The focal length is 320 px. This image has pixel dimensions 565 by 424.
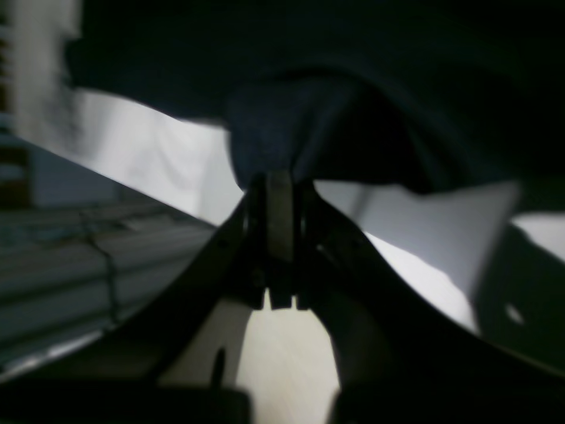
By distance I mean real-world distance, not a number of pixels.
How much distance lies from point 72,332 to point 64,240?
0.080 metres

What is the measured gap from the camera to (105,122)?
473 millimetres

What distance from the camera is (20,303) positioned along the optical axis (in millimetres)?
246

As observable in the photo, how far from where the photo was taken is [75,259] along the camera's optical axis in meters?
0.273

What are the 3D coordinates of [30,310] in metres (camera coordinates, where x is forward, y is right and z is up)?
(0.250, -0.194, -0.076)

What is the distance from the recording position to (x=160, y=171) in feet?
1.326

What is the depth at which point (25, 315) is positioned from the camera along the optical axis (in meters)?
0.248

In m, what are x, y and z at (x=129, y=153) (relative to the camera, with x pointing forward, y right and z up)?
(0.445, -0.210, 0.079)

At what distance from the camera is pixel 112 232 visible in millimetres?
316

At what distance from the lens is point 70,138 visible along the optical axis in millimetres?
554

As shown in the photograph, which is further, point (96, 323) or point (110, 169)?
point (110, 169)

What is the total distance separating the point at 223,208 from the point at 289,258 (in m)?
0.253

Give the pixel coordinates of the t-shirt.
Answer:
(381, 76)

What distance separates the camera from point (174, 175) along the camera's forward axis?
387 millimetres

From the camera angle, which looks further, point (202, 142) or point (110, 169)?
point (110, 169)

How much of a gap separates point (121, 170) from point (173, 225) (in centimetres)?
17.1

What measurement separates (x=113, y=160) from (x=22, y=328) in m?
0.281
